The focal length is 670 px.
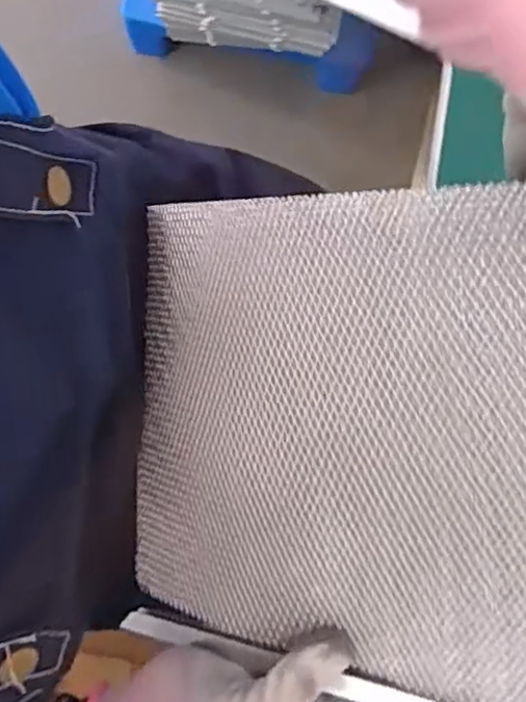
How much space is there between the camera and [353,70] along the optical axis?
1.142 meters

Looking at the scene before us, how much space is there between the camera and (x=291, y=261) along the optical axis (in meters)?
0.363

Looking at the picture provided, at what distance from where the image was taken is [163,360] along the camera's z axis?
0.457 metres

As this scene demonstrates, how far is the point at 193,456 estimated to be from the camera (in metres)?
0.448

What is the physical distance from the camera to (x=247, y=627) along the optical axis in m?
0.441

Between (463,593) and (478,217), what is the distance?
0.183 m

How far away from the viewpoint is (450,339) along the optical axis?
12.80 inches

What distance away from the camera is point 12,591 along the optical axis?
0.938 ft

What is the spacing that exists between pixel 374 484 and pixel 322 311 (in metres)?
0.089

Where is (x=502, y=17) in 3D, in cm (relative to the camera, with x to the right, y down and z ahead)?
(7.8, -10.8, 20.0)

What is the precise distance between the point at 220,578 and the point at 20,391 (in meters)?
0.236

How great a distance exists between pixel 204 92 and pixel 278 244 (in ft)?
3.304

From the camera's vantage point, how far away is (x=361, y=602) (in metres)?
0.398

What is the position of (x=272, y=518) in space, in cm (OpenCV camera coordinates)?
(0.5, 8.6, 41.5)

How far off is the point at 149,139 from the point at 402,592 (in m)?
0.398

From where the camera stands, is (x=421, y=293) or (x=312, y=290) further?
(x=312, y=290)

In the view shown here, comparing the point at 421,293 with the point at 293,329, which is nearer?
the point at 421,293

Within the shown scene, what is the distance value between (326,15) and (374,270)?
68.0 cm

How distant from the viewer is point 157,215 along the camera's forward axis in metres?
0.442

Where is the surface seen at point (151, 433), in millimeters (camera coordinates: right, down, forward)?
(-75, 47, 470)
